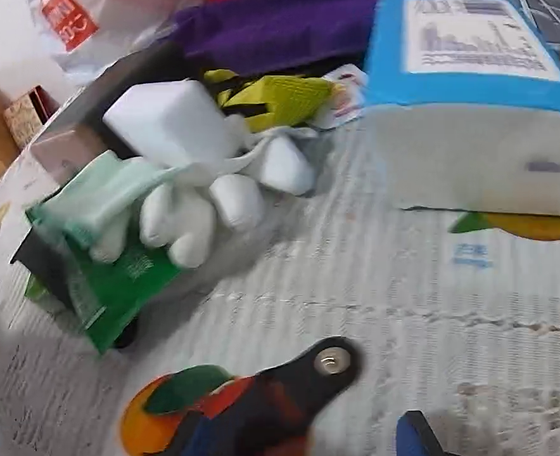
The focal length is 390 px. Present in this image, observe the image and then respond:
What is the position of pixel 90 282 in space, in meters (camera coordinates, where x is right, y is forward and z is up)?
(-0.089, 0.167, -0.021)

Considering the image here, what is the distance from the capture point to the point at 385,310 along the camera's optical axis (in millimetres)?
139

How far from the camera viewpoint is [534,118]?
0.369 ft

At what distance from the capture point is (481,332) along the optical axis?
12.1 cm

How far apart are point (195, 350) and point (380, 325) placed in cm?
7.7

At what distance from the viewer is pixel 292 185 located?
0.630 feet

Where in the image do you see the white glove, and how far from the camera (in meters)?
(194, 212), 0.173 meters

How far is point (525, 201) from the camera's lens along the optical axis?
0.14 m

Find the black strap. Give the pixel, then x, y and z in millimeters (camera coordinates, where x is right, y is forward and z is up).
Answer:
(289, 390), at (3, 130, -57)

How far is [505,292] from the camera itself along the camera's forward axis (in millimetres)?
127

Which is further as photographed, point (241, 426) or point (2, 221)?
point (2, 221)

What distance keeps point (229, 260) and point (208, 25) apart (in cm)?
40.3

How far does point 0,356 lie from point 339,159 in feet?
0.82

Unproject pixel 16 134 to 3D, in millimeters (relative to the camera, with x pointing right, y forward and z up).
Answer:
(-696, 855, 294)

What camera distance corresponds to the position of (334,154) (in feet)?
0.70

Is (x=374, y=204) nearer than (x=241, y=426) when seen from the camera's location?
No

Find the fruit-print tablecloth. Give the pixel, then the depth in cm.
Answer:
(517, 333), 11.5 cm

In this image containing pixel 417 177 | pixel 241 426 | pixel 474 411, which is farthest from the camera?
pixel 417 177

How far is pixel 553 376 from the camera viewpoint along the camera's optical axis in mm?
100

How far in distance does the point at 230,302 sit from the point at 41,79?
3.018 ft

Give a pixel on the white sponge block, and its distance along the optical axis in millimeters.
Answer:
(169,123), 179 millimeters
